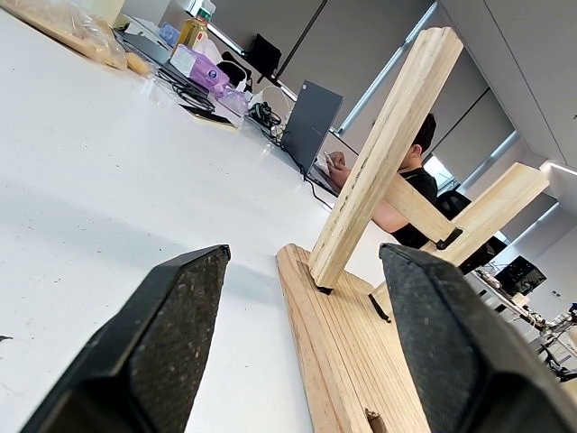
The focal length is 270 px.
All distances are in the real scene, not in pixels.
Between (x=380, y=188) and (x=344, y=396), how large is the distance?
15.0 cm

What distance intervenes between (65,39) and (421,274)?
1.796 ft

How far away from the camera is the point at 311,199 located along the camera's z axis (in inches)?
24.92

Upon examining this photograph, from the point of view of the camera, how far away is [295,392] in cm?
16.4

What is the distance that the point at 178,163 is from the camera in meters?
0.316

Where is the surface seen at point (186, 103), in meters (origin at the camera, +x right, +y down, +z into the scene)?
(-0.239, -0.280, 0.587)

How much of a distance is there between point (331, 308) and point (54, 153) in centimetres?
23.4

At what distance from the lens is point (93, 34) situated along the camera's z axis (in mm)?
411

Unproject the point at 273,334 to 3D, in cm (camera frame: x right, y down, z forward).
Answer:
(-1.7, 7.0, 19.2)

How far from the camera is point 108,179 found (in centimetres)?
21.0

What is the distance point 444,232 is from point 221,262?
252 mm

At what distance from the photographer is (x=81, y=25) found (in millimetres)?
402

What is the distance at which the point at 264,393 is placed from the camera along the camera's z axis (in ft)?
0.491

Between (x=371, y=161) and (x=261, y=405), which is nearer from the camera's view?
(x=261, y=405)

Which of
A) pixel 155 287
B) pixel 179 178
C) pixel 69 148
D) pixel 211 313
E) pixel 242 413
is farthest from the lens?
pixel 179 178

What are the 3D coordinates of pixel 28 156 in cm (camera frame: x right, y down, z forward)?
(-17.3, -5.0, 17.5)

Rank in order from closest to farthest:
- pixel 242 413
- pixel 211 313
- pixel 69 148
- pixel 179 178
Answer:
1. pixel 211 313
2. pixel 242 413
3. pixel 69 148
4. pixel 179 178

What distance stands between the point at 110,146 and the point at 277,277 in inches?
7.63

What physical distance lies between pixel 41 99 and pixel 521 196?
0.450m

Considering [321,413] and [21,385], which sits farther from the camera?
[321,413]

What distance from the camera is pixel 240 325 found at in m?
0.177

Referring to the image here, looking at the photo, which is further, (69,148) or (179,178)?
(179,178)

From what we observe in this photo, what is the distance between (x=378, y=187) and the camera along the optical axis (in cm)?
22.0
